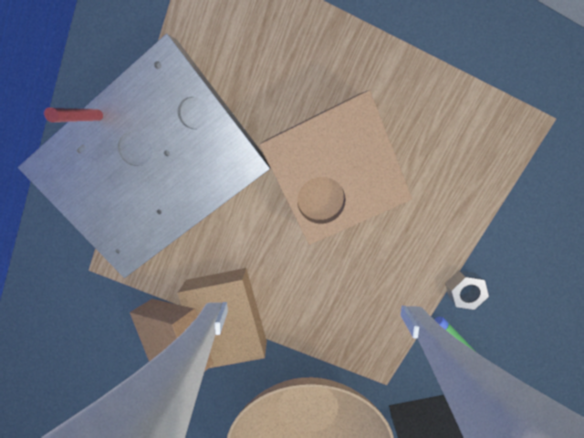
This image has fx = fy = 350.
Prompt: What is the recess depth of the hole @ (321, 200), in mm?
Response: ~15 mm

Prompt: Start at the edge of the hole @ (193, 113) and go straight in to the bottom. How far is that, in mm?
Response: ~10 mm

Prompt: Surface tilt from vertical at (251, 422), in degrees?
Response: ~42°

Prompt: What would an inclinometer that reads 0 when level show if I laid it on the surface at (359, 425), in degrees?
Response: ~45°

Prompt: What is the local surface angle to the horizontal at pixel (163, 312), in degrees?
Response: ~90°

